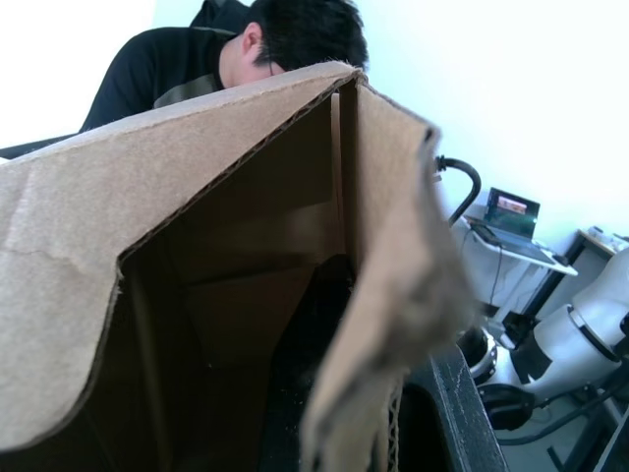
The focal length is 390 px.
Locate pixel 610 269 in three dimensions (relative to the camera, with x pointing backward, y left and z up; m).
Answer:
(-0.346, -0.269, -0.033)

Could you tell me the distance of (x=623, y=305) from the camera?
0.328 meters

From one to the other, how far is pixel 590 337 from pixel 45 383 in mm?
402

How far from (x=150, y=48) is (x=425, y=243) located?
2.960ft

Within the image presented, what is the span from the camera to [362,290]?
85mm

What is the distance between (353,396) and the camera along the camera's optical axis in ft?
0.240

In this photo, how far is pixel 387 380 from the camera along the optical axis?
0.075 meters

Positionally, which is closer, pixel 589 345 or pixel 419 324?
pixel 419 324

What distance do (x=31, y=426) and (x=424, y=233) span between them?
8.2 cm

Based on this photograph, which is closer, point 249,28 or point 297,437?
point 297,437

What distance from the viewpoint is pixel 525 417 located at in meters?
0.366

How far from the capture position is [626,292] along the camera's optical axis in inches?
12.89

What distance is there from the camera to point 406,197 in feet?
0.260

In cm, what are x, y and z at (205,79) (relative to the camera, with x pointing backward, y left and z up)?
(-82.7, 22.9, 32.9)

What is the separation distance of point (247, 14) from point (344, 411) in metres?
0.783

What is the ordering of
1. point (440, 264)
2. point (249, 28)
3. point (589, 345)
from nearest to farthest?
point (440, 264)
point (589, 345)
point (249, 28)

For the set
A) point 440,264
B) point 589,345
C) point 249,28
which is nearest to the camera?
point 440,264

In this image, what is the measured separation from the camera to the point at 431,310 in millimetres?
71

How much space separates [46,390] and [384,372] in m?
0.065

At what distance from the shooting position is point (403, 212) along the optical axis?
0.263 feet

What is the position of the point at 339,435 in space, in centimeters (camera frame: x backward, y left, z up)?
(-7.5, -0.5, -3.9)
